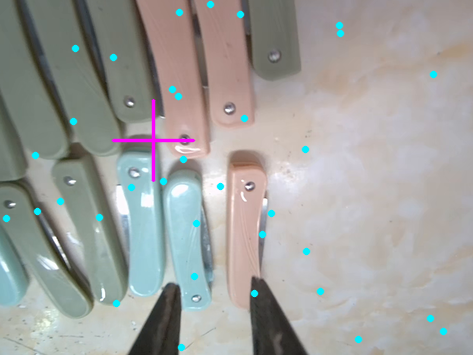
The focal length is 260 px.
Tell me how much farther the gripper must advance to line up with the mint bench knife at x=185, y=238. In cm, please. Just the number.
6.0
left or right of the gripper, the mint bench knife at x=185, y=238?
left
